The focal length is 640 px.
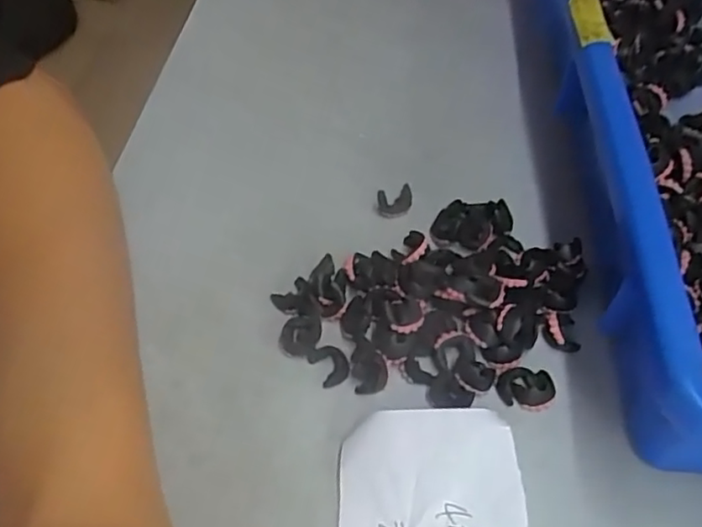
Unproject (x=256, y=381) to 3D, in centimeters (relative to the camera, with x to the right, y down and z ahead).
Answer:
(-3.5, 4.4, 23.8)

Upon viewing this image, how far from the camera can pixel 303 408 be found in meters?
0.232

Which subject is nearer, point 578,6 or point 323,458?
point 323,458

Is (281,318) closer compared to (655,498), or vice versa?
(655,498)

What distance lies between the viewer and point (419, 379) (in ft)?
0.778

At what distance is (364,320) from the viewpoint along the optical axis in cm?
24.2

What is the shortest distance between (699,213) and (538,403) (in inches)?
4.31

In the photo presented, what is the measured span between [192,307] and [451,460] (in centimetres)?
11.8

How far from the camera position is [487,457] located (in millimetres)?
208

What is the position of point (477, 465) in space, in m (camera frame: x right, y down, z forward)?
(0.041, 0.066, 0.207)

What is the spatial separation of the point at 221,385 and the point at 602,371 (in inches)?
5.62

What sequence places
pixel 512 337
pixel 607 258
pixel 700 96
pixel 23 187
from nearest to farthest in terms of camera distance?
pixel 23 187
pixel 512 337
pixel 607 258
pixel 700 96

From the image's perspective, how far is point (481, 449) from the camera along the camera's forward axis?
208mm

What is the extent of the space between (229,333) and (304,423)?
0.047 meters

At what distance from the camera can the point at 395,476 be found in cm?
20.9

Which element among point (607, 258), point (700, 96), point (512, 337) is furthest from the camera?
point (700, 96)

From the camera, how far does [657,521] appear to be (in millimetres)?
210

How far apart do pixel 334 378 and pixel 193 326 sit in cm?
6.0

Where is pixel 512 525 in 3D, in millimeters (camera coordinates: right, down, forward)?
(51, 83, 200)

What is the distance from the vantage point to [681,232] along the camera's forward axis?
26.0cm

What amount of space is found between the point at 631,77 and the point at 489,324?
0.159 metres

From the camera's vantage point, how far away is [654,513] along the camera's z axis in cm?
21.2

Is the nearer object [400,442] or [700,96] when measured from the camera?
[400,442]
